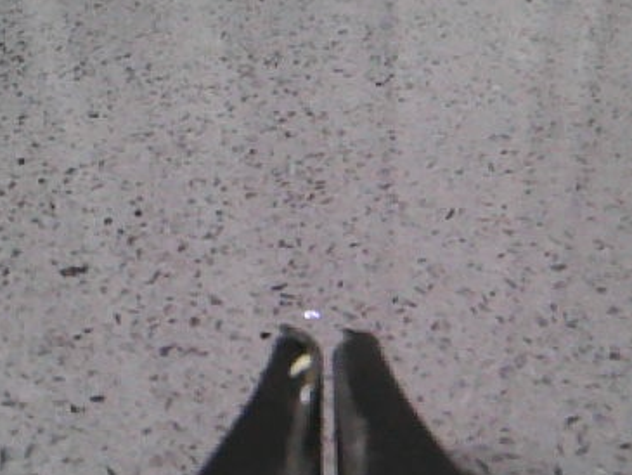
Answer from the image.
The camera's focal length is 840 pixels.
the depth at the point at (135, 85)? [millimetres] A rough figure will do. 250 mm
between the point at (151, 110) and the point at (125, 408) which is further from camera The point at (151, 110)
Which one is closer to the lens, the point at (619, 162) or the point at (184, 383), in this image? The point at (184, 383)
